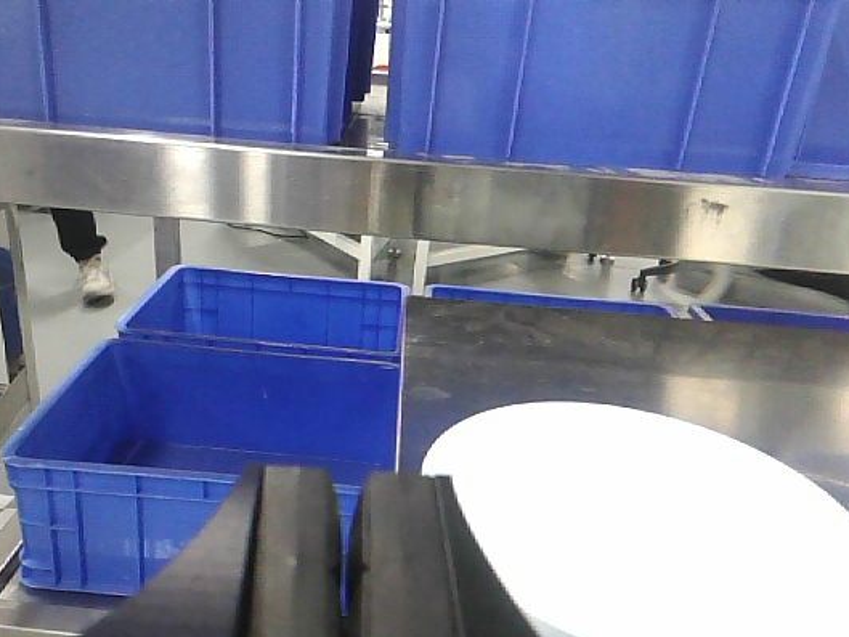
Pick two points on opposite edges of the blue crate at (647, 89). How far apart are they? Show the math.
Real size ≈ 30.7 cm
Edges: (390, 89), (816, 89)
Apparent size = 816 - 390 = 426 px
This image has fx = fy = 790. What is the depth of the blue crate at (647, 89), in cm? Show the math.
Distance from the camera = focal length * real size / apparent size = 790 * 30.7 / 426 = 56.9 cm
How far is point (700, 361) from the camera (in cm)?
54.0
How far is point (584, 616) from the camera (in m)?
0.277
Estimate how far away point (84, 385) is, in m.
1.042
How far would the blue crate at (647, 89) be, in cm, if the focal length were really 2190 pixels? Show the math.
Distance from the camera = focal length * real size / apparent size = 2190 * 30.7 / 426 = 157.8 cm
